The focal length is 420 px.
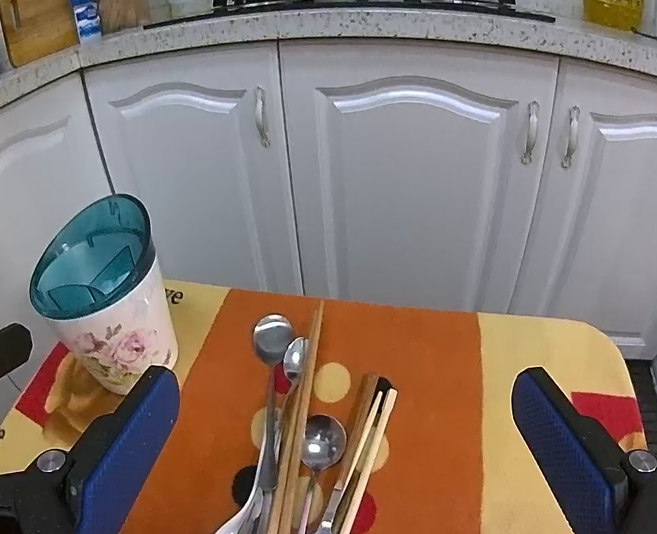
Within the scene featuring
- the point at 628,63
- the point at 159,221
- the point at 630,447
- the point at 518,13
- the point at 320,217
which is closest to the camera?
the point at 630,447

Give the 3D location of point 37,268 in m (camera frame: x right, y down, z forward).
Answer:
(-0.255, 0.003, 0.304)

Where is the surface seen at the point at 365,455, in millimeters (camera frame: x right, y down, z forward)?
(27, 142, 293)

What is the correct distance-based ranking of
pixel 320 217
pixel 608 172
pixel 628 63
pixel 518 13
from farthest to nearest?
pixel 320 217 > pixel 608 172 > pixel 518 13 > pixel 628 63

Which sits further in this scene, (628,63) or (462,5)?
(462,5)

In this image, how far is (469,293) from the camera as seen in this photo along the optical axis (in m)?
0.829

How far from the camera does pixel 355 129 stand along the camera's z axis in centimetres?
67.0

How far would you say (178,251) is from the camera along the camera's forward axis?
0.959 m

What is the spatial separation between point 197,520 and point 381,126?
603mm

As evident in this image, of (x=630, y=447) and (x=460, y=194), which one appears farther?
(x=460, y=194)

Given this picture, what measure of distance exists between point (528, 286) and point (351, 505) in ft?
2.169

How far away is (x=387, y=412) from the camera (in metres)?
0.320

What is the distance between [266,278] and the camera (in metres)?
0.942

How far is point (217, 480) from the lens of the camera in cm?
28.2

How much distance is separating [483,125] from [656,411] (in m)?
0.847

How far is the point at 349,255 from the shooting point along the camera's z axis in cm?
84.3

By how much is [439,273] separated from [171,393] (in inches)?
29.64

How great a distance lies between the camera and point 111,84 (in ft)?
2.323

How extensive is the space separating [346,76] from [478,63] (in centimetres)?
20.8

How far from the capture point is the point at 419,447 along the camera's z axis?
11.70 inches

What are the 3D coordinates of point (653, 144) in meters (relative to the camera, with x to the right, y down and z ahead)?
(0.550, -0.203, 0.532)

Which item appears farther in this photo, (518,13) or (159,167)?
(159,167)

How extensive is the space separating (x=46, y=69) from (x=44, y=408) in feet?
2.036
